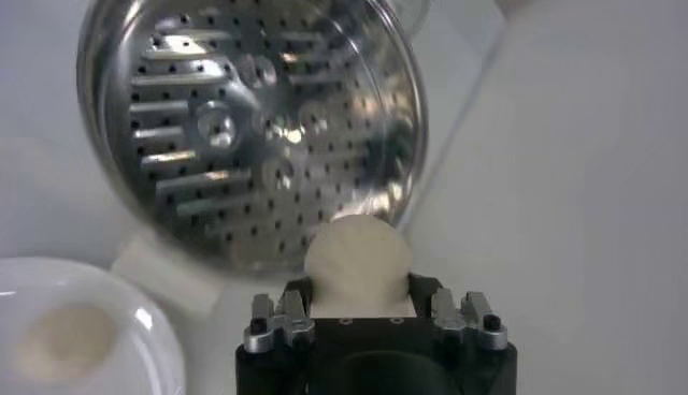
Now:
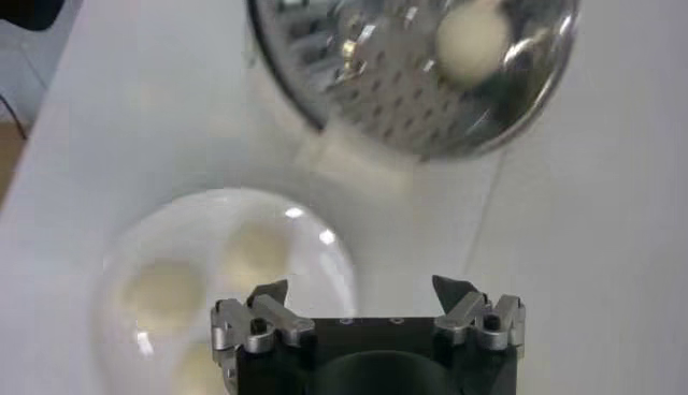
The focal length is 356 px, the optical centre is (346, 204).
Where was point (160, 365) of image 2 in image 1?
out of view
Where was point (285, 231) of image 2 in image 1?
[114, 313]
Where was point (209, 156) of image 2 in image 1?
[47, 216]
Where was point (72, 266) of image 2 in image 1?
out of view
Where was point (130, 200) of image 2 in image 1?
out of view
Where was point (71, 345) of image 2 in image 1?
out of view
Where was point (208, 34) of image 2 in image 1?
hidden
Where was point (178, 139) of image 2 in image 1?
[14, 192]
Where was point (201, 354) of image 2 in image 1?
out of view
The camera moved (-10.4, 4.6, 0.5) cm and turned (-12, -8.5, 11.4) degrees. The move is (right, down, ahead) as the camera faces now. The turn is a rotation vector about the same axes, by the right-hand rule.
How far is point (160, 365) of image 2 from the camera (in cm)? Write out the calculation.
In image 1: out of view, so can't triangulate
Depth by eye: about 42.3 cm
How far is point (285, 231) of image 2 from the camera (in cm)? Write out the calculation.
In image 1: (114, 313)
Lens distortion: small
Without the rotation = (114, 313) rotated by (12, 8.5, -11.4) degrees = (207, 264)
Disparity in x = 207 - 285 = -78 px
Pixels from centre = 207 - 346 = -139 px
Depth = (focal length * move right - pixels from centre * move ahead) / disparity = (356 * (-10.4) - (-139) * 0.5) / (-78) = (-3702.4 - (-69.5)) / (-78) = -3632.9 / (-78) = 46.6 cm
